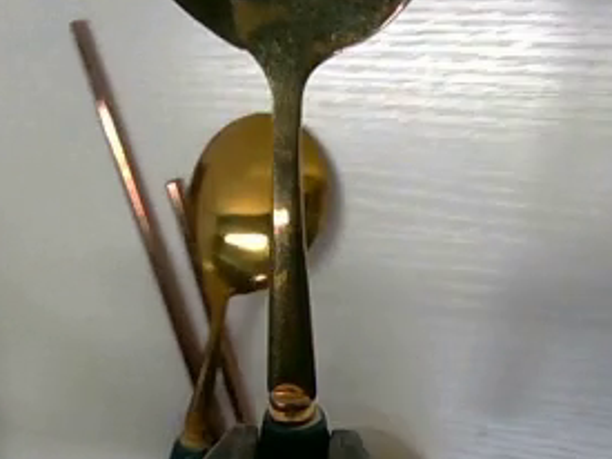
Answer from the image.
Q: Camera-wise, the spot at (194, 145) or the spot at (610, 328), which is closer?
A: the spot at (610, 328)
Q: Can you tell how much farther the camera is from the spot at (79, 259) than from the spot at (577, 440)?
A: approx. 0.063m
Q: I want to know how far the spot at (577, 257) is from the camera.
A: approx. 0.202m
Q: Camera distance of the spot at (448, 47)?
A: approx. 0.206m
